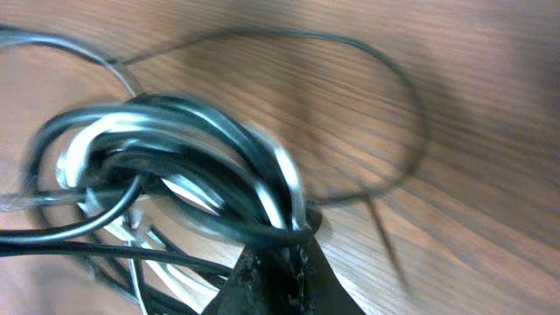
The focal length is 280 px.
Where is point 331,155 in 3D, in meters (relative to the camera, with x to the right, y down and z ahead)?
(0.044, -0.001, 0.231)

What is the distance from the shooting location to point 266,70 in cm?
27.3

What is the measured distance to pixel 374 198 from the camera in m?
0.21

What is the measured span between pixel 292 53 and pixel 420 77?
0.370ft

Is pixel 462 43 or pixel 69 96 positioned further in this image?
pixel 69 96

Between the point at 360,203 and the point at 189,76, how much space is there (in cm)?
22.2

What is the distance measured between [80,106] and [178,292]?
28.0 cm

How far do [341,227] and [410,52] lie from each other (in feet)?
0.49

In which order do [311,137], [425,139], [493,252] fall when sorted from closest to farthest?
1. [493,252]
2. [425,139]
3. [311,137]

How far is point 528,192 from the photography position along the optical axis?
0.583 ft

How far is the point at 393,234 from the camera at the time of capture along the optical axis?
20.1cm

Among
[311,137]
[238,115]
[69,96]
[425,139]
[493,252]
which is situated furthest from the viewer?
[69,96]

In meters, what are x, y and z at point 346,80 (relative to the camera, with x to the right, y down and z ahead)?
(0.059, -0.064, 0.240)

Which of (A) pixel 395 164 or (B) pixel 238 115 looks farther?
(B) pixel 238 115

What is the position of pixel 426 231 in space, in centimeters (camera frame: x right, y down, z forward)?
(10.2, 5.2, 19.4)

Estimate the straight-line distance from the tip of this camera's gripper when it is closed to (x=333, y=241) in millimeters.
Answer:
131

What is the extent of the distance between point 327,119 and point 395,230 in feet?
0.33

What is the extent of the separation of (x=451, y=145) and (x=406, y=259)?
0.282 ft

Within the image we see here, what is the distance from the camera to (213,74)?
296mm

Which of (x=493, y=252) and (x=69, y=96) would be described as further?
(x=69, y=96)

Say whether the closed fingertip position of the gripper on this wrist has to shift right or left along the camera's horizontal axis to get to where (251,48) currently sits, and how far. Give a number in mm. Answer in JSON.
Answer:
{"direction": "left", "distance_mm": 26}

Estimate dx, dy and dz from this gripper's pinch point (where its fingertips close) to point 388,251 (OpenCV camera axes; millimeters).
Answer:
(79, 32, 105)

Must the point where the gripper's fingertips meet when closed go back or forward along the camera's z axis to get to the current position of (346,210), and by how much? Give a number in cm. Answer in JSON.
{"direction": "forward", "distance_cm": 12.2}

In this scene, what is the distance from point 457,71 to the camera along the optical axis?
20.9cm

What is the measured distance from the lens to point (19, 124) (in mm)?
416

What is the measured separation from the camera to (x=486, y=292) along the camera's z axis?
0.17 meters

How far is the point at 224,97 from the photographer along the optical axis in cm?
28.4
